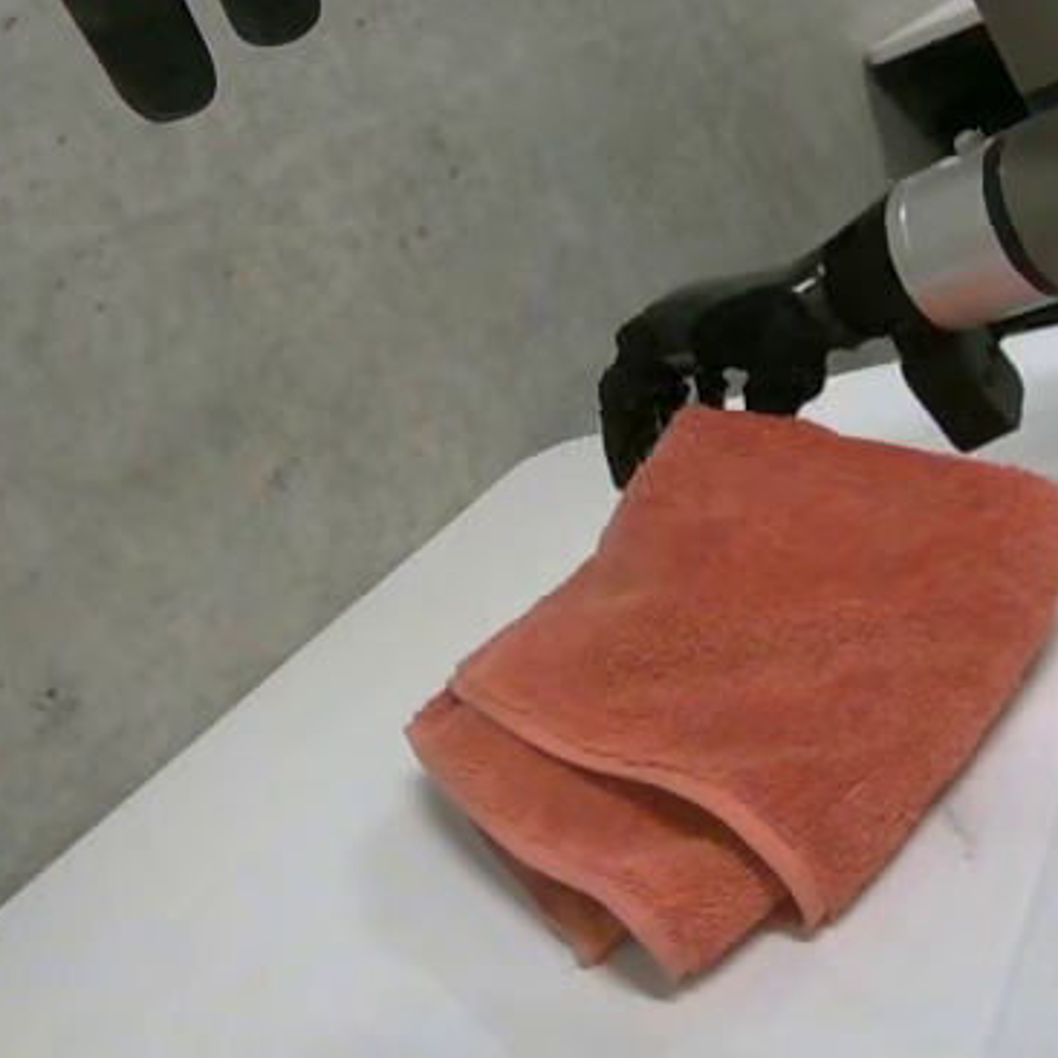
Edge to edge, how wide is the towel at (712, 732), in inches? I'd put it at 8.3 in.
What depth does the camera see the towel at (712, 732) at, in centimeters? The camera is 36.8 cm from the towel at (712, 732).
